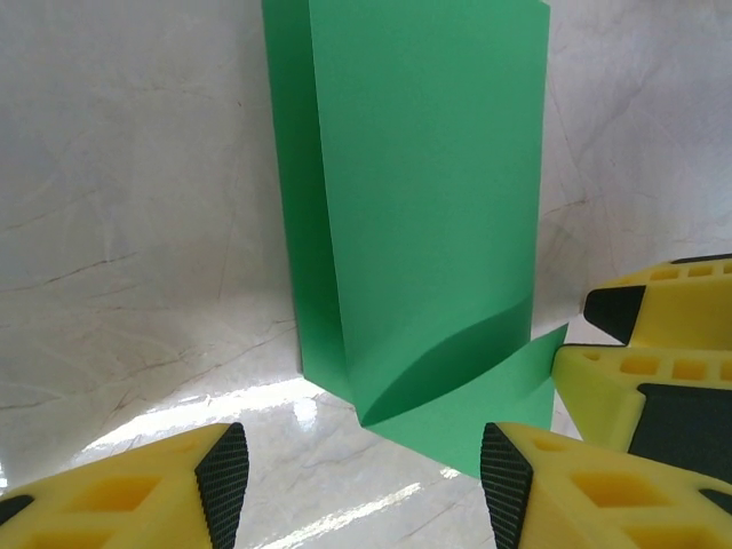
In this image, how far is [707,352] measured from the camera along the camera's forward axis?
0.416 feet

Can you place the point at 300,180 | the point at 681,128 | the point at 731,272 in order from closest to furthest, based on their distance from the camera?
the point at 300,180 → the point at 731,272 → the point at 681,128

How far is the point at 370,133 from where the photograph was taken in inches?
4.44

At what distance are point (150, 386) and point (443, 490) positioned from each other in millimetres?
119

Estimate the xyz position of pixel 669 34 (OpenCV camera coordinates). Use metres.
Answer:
(0.129, -0.100, 0.184)

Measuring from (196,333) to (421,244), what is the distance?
0.213 ft

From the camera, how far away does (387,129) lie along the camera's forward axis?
11.5 centimetres

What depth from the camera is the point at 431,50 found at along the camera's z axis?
117 mm

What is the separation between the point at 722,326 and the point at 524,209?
89 mm

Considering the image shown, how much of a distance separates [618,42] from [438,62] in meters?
0.095

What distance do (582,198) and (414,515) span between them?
5.42 inches

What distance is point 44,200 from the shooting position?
0.274 feet

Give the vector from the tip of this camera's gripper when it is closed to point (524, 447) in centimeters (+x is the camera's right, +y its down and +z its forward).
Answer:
(2.7, -0.6, -1.8)

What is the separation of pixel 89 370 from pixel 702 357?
0.157 m

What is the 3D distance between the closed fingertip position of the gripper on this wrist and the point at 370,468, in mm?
60

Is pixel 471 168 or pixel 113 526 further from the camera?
pixel 471 168

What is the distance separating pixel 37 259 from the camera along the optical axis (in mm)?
85

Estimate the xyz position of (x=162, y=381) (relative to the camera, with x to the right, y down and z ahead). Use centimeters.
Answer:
(-4.5, 2.4, 10.3)

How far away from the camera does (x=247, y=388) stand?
115 mm

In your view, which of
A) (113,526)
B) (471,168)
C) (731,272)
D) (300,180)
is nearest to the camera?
(113,526)

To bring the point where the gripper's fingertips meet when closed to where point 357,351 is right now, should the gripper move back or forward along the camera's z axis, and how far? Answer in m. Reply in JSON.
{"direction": "forward", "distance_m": 0.034}

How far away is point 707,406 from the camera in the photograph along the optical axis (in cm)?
11.0

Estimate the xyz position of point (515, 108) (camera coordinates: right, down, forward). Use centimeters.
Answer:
(4.9, -5.2, 13.9)

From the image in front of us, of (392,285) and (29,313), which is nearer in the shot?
(29,313)

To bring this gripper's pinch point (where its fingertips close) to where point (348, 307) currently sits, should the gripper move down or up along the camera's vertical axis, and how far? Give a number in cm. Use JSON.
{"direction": "up", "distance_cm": 2.7}

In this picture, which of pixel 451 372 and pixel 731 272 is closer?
pixel 451 372

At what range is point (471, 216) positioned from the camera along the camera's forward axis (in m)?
0.137
